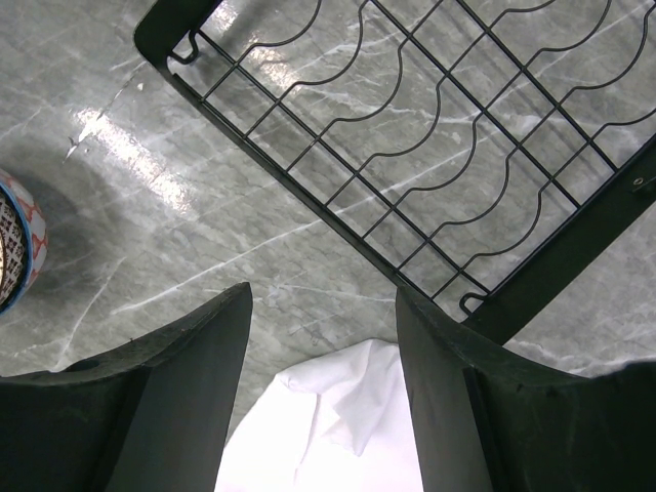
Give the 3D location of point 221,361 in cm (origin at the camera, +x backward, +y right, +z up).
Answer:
(-11.2, -3.2, -3.3)

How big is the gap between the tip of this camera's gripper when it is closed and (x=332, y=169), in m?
0.168

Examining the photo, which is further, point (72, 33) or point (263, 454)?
point (263, 454)

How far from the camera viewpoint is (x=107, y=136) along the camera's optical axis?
289 millimetres

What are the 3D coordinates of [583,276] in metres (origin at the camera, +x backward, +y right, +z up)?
(-0.328, 0.204, -0.027)

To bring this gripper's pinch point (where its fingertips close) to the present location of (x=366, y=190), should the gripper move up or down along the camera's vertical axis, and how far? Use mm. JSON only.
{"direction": "up", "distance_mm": 59}

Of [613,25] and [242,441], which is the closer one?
[613,25]

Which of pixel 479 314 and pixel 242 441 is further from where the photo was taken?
pixel 242 441

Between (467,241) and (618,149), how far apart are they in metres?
0.134

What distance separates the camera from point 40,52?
0.902ft

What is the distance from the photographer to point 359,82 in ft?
0.946

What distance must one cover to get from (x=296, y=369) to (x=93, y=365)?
10.25 inches

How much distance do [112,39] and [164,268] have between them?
0.165m

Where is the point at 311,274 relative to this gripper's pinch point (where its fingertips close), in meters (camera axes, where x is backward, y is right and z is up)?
(-0.168, -0.014, -0.005)

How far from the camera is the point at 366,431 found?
12.54 inches

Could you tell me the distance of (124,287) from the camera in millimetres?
313

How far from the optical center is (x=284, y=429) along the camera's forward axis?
13.23 inches

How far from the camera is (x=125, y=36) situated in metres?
0.275

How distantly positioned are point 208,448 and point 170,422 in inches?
1.12

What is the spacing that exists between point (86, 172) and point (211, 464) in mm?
265

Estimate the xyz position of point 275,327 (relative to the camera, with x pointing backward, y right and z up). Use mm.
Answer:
(-325, -49, -67)

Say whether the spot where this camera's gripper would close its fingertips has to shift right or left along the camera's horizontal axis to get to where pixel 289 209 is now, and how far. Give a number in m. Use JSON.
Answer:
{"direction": "left", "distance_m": 0.030}

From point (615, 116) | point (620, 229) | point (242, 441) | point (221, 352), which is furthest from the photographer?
point (242, 441)

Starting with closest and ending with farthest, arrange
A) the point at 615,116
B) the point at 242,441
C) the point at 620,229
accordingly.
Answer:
the point at 620,229, the point at 615,116, the point at 242,441

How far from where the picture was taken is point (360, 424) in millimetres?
319

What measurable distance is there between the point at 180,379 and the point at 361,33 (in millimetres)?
266

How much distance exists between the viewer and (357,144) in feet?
0.976
